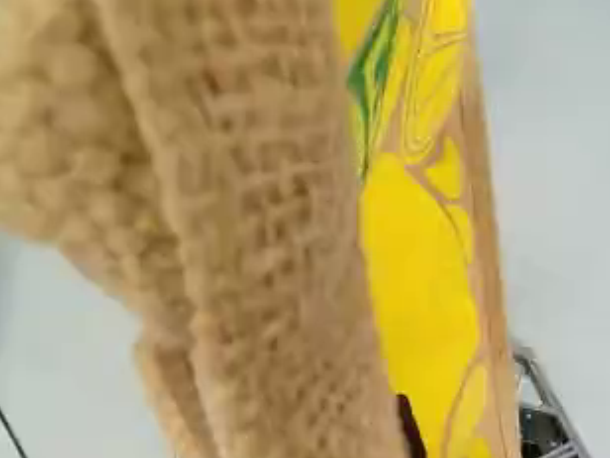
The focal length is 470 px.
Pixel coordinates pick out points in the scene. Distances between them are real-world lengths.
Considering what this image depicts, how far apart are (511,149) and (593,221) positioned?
0.221m

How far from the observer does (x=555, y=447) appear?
616 millimetres

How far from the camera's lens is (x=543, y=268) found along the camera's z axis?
37.85 inches

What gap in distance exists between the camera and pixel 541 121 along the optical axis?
92.2 cm

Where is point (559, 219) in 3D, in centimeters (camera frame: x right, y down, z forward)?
(51.9, -2.1, 94.1)

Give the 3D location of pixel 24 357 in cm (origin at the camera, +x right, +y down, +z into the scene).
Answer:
(-73.7, 34.3, 126.3)

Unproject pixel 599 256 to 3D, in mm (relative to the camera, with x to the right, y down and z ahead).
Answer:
(606, 55, 932)

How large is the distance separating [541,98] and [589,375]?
601mm

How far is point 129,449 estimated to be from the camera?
1255mm

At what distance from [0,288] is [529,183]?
1284 mm

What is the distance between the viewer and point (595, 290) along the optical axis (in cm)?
94.4

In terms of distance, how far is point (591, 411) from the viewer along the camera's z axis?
3.214ft

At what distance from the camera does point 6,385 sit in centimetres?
128.3

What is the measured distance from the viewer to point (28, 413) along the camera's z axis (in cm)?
128.6

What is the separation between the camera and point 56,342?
4.087 feet
